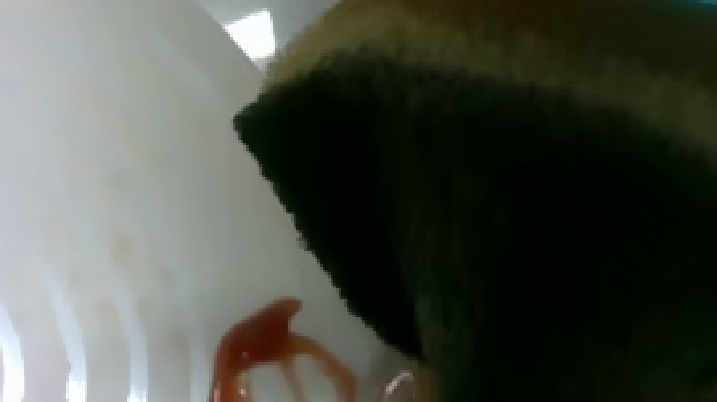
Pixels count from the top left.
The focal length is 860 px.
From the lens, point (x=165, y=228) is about 107 millimetres away.
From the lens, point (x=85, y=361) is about 113 millimetres away.
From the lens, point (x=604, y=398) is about 74 millimetres away.
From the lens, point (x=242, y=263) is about 106 millimetres away.
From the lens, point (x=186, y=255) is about 107 millimetres away.
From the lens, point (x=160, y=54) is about 101 millimetres away.
